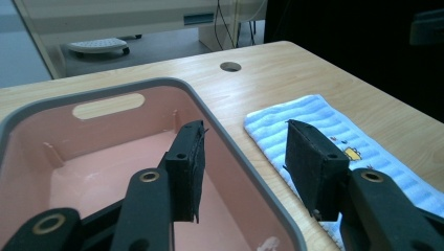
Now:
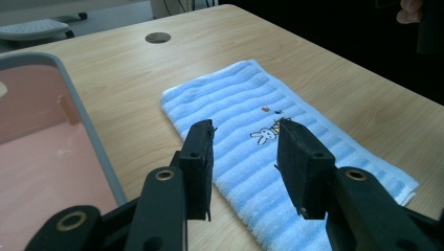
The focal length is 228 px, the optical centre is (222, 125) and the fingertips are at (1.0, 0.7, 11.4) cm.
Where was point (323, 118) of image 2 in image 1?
[384, 151]
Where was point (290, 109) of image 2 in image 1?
[354, 140]
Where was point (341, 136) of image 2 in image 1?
[403, 169]
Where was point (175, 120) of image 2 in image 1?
[258, 139]
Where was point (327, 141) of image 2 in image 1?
[390, 172]
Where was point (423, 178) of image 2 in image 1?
out of view
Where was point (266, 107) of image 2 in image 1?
[333, 136]
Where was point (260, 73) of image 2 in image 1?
[326, 107]
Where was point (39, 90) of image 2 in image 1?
[163, 104]
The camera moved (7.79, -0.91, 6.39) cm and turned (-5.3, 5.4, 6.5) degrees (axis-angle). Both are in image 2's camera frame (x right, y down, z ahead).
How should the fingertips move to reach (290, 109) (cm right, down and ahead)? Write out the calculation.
Same point in image 1: (354, 140)
Lens distortion: small
With the camera's turn undone = (354, 140) rotated by (5.3, -5.4, -6.5) degrees = (327, 106)
Shift in x = 327 - 290 = 37 px
Pixels from centre = 327 - 222 = 105 px
Depth = (focal length · move right - pixels from centre · move ahead) / shift = (228 · 7.79 - 105 · 6.39) / 37 = (1776.12 - 670.95) / 37 = 1105.17 / 37 = 29.9 cm
Right of the camera = (x - centre x) · depth / focal length = (290 - 222) · 29.9 / 228 = 8.9 cm
Down from the camera = (y - centre y) · depth / focal length = (109 - 125) · 29.9 / 228 = -2.1 cm
Offset = (right, down, depth) - fingertips = (8.9, -2.1, 29.9) - (1.0, 0.7, 11.4) = (7.9, -2.8, 18.5) cm
If I closed now, would that point be between the fingertips? no
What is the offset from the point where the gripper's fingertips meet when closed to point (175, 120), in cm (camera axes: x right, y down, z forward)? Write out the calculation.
Same point in image 1: (258, 139)
Lens distortion: small
With the camera's turn undone = (258, 139) rotated by (5.3, -5.4, -6.5) degrees = (236, 115)
Shift in x = 236 - 175 = 61 px
Pixels from centre = 236 - 222 = 14 px
Depth = (focal length · move right - pixels from centre · move ahead) / shift = (228 · 7.79 - 14 · 6.39) / 61 = (1776.12 - 89.46) / 61 = 1686.66 / 61 = 27.7 cm
Right of the camera = (x - centre x) · depth / focal length = (175 - 222) · 27.7 / 228 = -5.7 cm
Down from the camera = (y - centre y) · depth / focal length = (120 - 125) · 27.7 / 228 = -0.6 cm
Offset = (right, down, depth) - fingertips = (-5.7, -0.6, 27.7) - (1.0, 0.7, 11.4) = (-6.7, -1.3, 16.3) cm
If I closed now, would that point be between the fingertips? no
